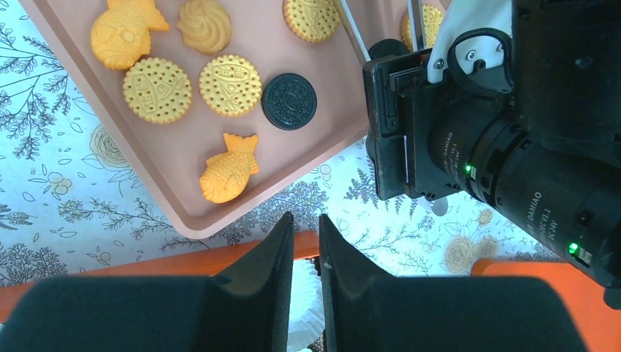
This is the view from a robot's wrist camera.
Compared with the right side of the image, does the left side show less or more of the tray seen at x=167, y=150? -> More
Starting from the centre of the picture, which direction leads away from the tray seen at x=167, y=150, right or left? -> Right
